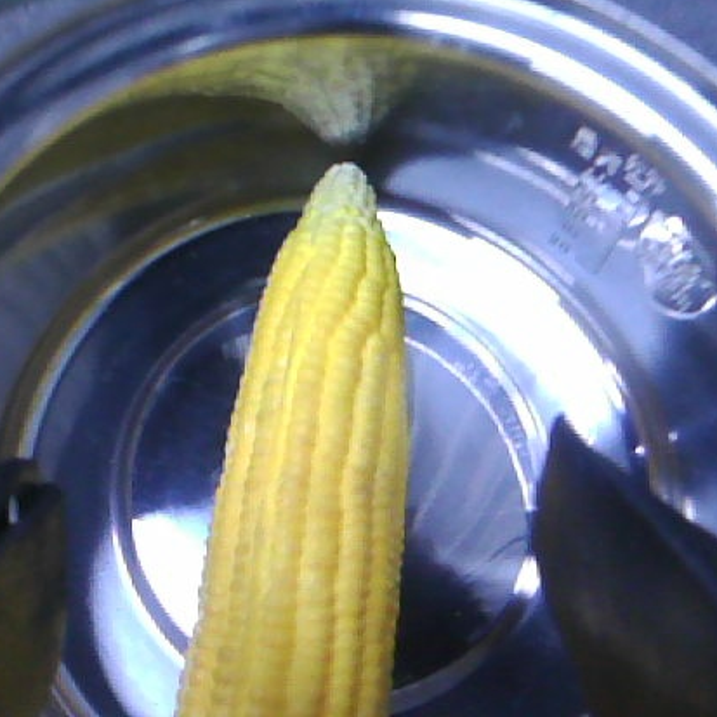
1. Which horizontal and vertical shift centers the end effector on the corn @ (304,547)?
1: right: 0.003 m, down: 0.058 m
2: right: 0.003 m, up: 0.058 m
1
2. Distance from the jaw tips to the corn @ (304,547) along the approach axis?
1: 0.021 m
2: 0.068 m
3: 0.124 m
4: 0.038 m
2
